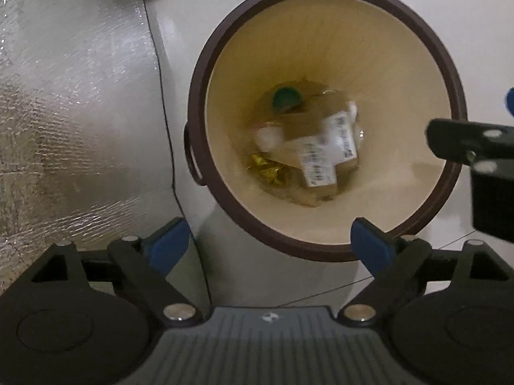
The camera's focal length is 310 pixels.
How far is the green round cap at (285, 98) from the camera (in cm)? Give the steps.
Physical span ≈ 5.0 cm
Opposite edges: (271, 102), (302, 95)
Span in pixels = sqrt((302 - 271)^2 + (102 - 95)^2) = 32 px
Distance from the camera = focal length * physical span / span in pixels = 310 * 5.0 / 32 = 48.4 cm
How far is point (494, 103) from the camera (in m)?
0.501
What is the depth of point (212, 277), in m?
0.477
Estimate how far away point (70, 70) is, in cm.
21.2
